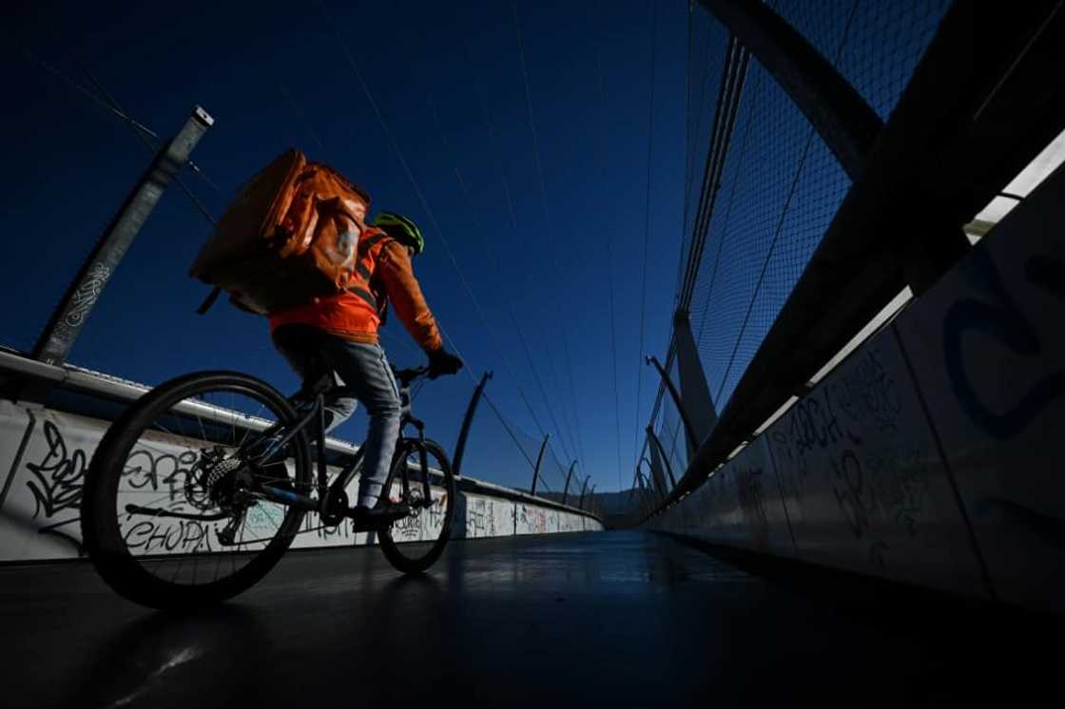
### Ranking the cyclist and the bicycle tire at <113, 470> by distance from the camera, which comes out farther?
cyclist

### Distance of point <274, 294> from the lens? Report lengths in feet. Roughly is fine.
6

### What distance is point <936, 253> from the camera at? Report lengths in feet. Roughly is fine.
4

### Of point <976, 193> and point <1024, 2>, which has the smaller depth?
point <1024, 2>

